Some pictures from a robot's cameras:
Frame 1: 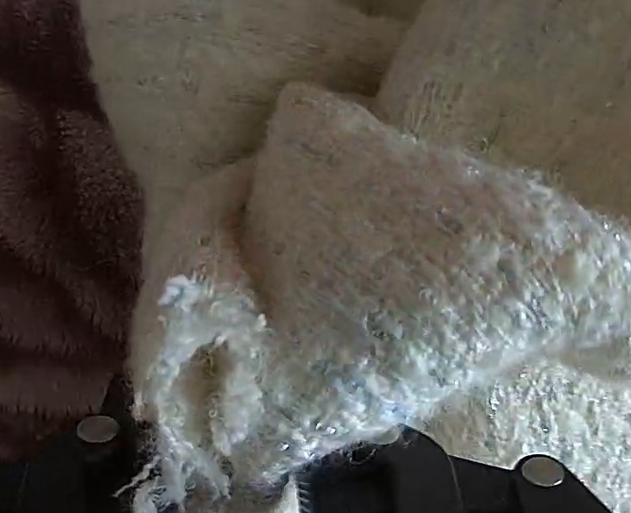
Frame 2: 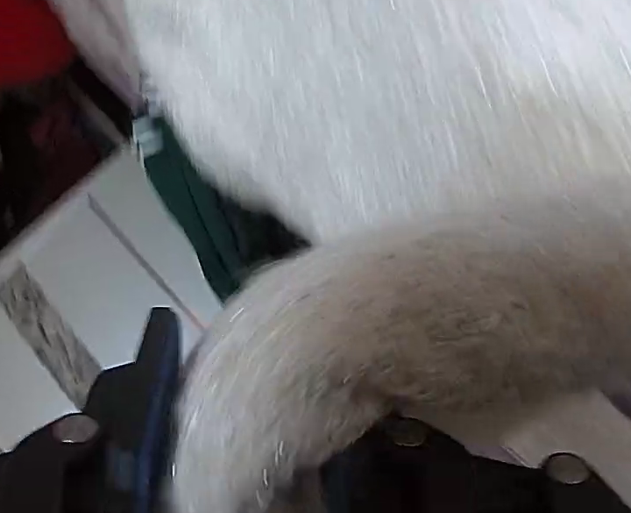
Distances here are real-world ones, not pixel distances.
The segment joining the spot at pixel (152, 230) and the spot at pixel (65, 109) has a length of 67.1 cm.
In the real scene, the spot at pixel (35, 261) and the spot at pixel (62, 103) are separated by 67.8 cm, point to point.
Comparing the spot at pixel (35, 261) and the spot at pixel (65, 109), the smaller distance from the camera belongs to the spot at pixel (35, 261).
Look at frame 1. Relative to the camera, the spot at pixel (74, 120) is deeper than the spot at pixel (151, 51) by 6.6 cm.
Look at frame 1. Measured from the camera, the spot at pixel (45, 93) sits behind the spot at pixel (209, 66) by 6.5 cm.
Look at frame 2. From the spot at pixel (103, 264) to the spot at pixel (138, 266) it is 10.3 cm.
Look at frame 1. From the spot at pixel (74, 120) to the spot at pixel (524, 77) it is 14.8 cm.
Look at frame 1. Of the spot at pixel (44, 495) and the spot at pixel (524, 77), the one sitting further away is the spot at pixel (524, 77).
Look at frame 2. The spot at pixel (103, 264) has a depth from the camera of 140.1 cm.
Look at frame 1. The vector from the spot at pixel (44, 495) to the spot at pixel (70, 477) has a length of 0.5 cm.
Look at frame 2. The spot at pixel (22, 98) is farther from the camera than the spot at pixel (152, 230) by 25.3 cm.
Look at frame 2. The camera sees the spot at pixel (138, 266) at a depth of 140.2 cm.
